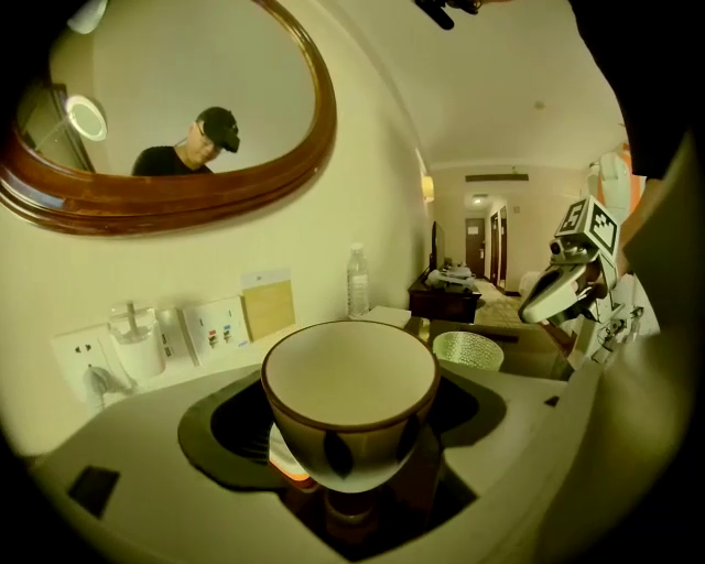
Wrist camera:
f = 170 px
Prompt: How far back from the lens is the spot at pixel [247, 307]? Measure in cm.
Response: From the lens, the spot at pixel [247, 307] is about 25.3 centimetres away.

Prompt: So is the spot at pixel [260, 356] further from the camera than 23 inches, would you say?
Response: No.

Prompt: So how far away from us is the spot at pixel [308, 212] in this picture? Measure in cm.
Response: The z-distance from the camera to the spot at pixel [308, 212] is 35.8 centimetres.

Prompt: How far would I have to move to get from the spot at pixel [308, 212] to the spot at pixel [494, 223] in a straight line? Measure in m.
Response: The spot at pixel [308, 212] and the spot at pixel [494, 223] sit about 4.854 metres from each other.

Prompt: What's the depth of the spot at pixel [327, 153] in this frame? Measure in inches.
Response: Looking through the camera, the spot at pixel [327, 153] is about 14.3 inches away.

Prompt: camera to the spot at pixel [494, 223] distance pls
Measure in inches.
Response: The spot at pixel [494, 223] has a depth from the camera of 127.1 inches.

